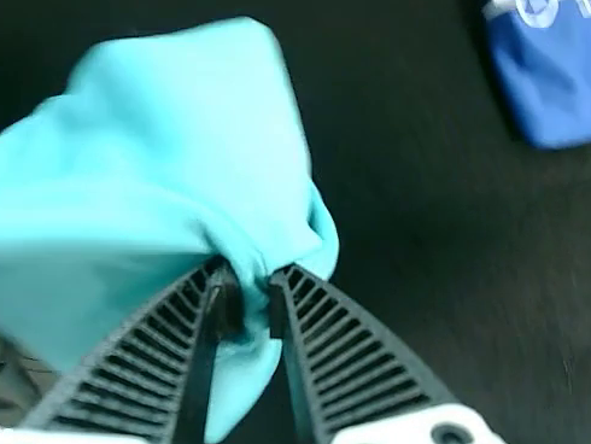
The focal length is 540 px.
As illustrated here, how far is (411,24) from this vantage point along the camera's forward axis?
40.9 centimetres

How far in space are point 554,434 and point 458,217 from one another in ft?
0.45

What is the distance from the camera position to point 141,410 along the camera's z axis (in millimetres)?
86

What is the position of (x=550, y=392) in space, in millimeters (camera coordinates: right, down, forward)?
(146, 97, 312)

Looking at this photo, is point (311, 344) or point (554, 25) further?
point (554, 25)

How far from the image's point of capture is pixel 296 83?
0.41 m

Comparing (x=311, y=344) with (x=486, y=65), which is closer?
(x=311, y=344)

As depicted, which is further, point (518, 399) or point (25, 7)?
point (25, 7)

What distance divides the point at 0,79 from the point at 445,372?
0.40 m

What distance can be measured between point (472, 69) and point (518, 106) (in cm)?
4.4

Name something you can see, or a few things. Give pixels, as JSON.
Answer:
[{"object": "teal shirt", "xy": [157, 190]}]

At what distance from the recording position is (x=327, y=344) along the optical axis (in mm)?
100

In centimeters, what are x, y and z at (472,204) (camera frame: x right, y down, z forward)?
(11.6, -1.2, 35.6)

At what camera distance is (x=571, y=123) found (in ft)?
1.17

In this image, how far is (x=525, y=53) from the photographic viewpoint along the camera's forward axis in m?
0.38

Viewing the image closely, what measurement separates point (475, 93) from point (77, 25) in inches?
12.66

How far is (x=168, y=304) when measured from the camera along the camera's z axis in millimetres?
112

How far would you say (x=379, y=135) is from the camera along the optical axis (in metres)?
0.38
